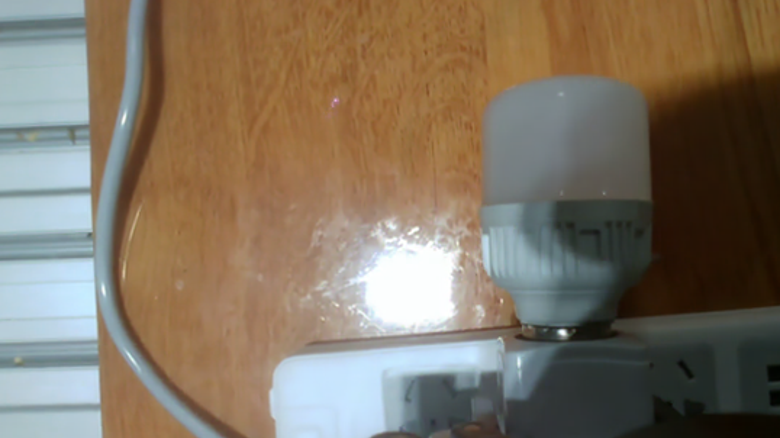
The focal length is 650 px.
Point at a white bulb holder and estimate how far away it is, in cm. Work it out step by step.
Location: (567, 209)
Endpoints: (566, 77), (566, 327)
Size in the image = 327 - 77 = 250 px
Real size: about 6.7 cm
Depth = focal length * real size / size in the image = 650 * 6.7 / 250 = 17.4 cm
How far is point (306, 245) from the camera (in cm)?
26.9
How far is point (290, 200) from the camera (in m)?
0.27
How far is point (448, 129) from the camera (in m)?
0.27
